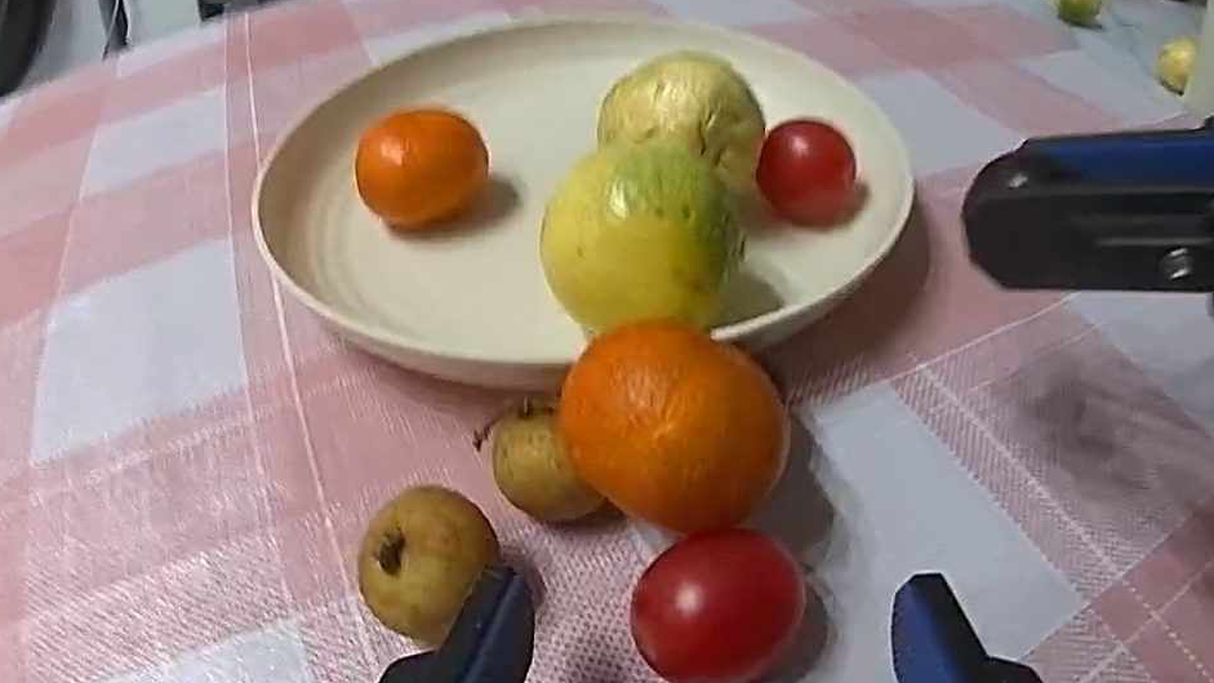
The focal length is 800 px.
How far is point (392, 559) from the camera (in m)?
0.163
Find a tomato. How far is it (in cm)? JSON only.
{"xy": [716, 607], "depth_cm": 16.0}
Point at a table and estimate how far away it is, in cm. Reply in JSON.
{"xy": [84, 372], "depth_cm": 23.3}
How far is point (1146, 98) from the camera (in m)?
0.473
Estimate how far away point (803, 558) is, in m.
0.206
